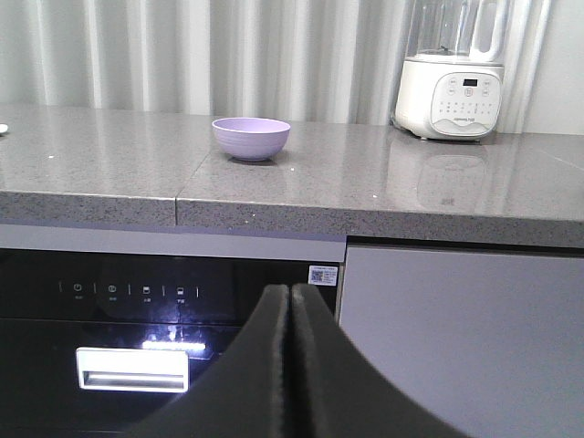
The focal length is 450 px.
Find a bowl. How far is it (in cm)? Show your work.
Location: (252, 138)
Endpoints: (216, 140), (286, 140)
Size in the image = 286 − 216 = 70 px
Actual size ≈ 11.7 cm
Depth = focal length × actual size / size in the image = 450 × 11.7 / 70 = 75.2 cm
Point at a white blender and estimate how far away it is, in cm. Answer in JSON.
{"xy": [455, 69], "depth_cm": 94.8}
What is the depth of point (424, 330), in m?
0.67
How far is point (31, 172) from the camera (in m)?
0.66
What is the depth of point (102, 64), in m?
1.16
